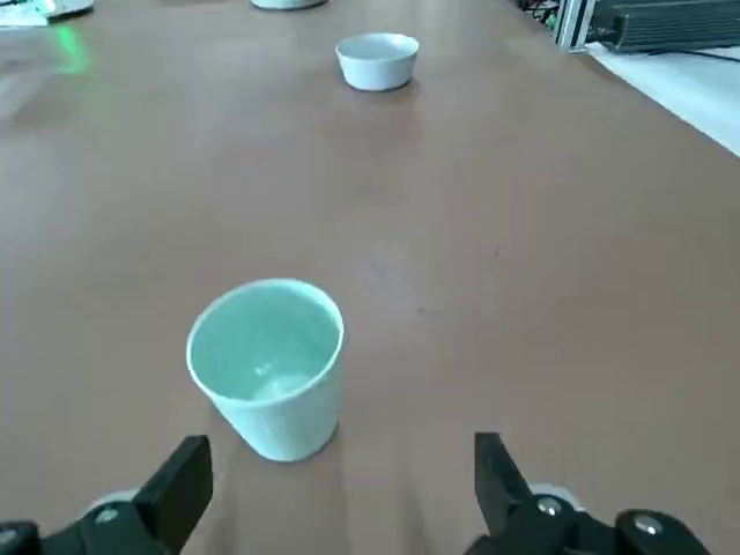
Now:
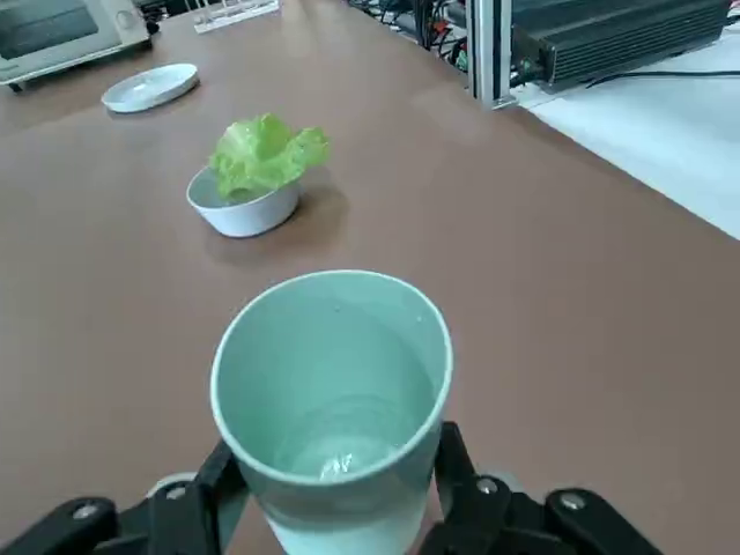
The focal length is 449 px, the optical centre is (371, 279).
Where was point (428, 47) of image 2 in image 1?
[524, 9]
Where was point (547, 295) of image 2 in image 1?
[580, 149]
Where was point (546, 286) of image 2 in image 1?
[580, 145]
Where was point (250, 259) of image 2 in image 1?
[370, 103]
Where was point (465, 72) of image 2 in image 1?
[551, 28]
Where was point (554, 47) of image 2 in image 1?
[628, 15]
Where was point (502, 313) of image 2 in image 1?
[547, 152]
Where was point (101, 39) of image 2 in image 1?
out of view
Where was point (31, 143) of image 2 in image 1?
[186, 17]
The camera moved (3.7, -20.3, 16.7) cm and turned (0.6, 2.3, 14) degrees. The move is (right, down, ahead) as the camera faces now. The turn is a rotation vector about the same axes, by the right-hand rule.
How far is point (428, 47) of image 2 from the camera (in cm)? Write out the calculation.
Same point in image 1: (524, 9)
Lens distortion: small
Corrected for the turn = (524, 9) rotated by (-0.6, -2.3, -14) degrees = (436, -8)
Disparity in y = -8 - 47 = -55 px
Pixels from centre = -8 - 279 = -287 px
Depth = (focal length * move down - pixels from centre * move ahead) / disparity = (449 * (-20.3) - (-287) * 16.7) / (-55) = (-9114.7 - (-4792.9)) / (-55) = -4321.8 / (-55) = 78.6 cm
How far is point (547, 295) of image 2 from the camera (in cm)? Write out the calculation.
Same point in image 1: (580, 149)
Lens distortion: small
Corrected for the turn = (580, 149) rotated by (-0.6, -2.3, -14) degrees = (522, 113)
Disparity in y = 113 - 295 = -182 px
Pixels from centre = 113 - 279 = -166 px
Depth = (focal length * move down - pixels from centre * move ahead) / disparity = (449 * (-20.3) - (-166) * 16.7) / (-182) = (-9114.7 - (-2772.2)) / (-182) = -6342.5 / (-182) = 34.8 cm
